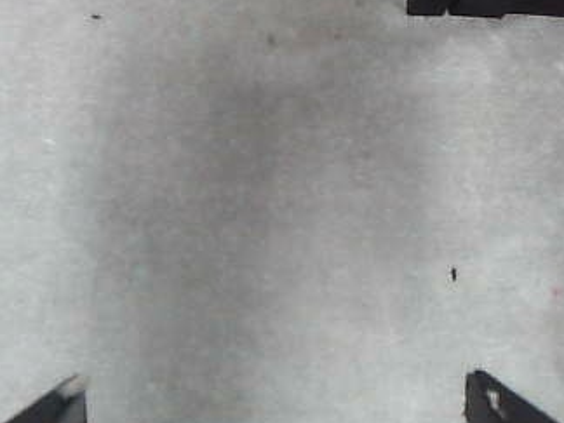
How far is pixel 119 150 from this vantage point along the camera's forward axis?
321 millimetres

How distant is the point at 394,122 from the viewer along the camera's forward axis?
0.336 metres

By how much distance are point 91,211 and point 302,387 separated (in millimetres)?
109

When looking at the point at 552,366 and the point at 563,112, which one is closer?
the point at 552,366

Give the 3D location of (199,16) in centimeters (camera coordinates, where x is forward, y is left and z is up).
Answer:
(33.6, 3.5, 8.3)

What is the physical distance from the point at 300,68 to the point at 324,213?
63mm

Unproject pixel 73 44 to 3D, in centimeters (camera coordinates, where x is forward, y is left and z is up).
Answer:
(32.7, 8.6, 6.9)

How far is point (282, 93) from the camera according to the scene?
1.093 feet

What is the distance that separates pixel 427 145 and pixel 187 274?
11.5 centimetres

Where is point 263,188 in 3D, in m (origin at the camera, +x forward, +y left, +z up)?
(0.324, 0.008, 0.009)

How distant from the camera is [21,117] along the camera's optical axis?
319 mm

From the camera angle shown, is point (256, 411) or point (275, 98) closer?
point (256, 411)

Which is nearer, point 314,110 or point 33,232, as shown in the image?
point 33,232

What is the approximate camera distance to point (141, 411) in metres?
0.303

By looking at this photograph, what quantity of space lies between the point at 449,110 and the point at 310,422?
5.63 inches

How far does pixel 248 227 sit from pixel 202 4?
0.322 feet

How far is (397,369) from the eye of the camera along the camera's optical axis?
31.6 centimetres

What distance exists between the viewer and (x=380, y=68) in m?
0.340

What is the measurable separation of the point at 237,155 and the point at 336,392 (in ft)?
0.340

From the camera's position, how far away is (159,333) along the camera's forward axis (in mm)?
309

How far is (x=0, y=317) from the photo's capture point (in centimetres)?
30.3
